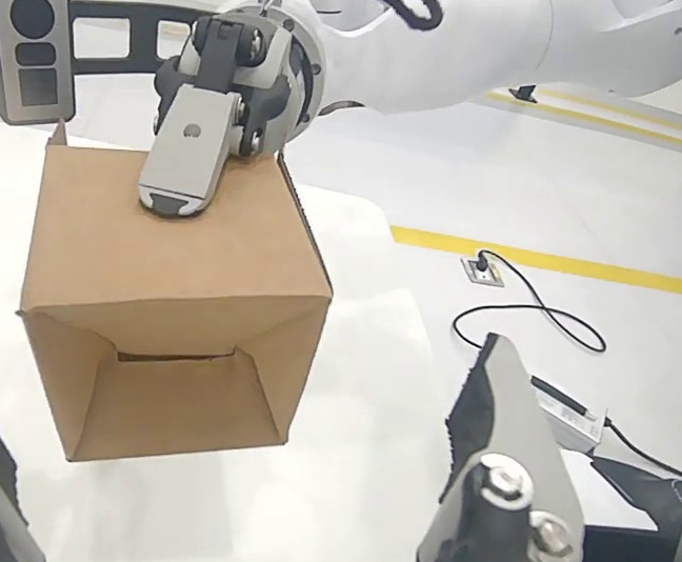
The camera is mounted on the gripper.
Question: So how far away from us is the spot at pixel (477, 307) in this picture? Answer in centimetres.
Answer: 164.5 cm.

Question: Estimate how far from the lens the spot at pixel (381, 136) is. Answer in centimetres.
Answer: 240.2 cm.

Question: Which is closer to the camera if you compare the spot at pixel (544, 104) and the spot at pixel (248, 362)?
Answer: The spot at pixel (248, 362).

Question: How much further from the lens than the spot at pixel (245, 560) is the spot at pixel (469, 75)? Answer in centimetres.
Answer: 5.5 cm.

